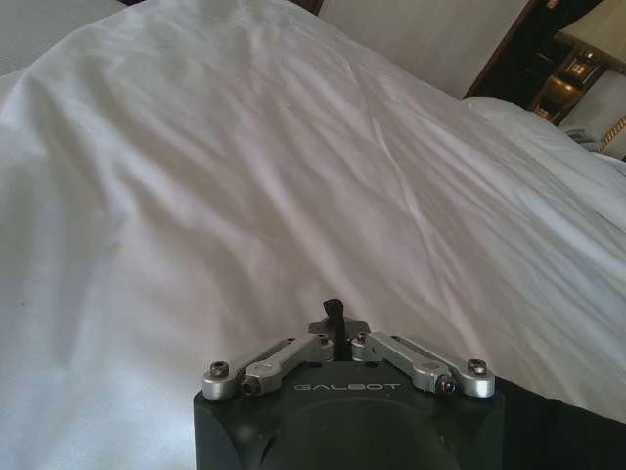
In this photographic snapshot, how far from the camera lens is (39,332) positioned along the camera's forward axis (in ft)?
0.558

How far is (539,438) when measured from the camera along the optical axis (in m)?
0.223

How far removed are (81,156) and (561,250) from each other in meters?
0.625

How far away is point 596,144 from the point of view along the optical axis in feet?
6.574

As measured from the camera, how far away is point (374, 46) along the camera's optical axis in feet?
10.270

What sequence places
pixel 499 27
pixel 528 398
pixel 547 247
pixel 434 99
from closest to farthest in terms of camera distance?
pixel 528 398 < pixel 547 247 < pixel 434 99 < pixel 499 27

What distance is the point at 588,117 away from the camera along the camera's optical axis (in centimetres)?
225.7

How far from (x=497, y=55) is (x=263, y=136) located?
351.5 cm

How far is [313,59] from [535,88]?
10.721ft

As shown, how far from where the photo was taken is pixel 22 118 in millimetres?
263

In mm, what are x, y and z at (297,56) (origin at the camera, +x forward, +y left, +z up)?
(741, 33, 355)

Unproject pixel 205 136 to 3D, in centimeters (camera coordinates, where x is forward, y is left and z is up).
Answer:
(35.8, 10.2, 9.7)

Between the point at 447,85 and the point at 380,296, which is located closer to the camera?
the point at 380,296

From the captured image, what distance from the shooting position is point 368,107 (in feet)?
2.195

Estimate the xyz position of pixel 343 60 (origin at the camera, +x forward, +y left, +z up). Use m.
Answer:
(0.889, -0.066, 0.417)

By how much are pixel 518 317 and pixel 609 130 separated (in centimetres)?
233.8

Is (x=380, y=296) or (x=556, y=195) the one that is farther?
(x=556, y=195)

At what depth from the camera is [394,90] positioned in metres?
0.893

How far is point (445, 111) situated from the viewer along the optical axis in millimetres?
1004

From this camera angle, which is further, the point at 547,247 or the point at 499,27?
the point at 499,27

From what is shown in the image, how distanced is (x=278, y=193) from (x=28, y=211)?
0.613ft

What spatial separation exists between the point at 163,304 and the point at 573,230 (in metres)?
0.691

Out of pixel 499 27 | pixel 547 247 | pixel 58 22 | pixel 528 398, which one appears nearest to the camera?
pixel 528 398
